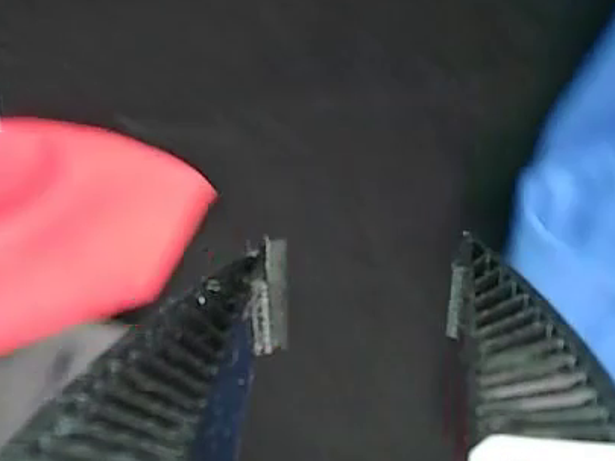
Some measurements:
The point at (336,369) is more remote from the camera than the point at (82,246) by 4 centimetres.
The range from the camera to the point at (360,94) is 21 centimetres.
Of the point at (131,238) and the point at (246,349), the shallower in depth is the point at (246,349).
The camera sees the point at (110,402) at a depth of 9 centimetres.
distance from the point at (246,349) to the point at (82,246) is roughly 11 centimetres
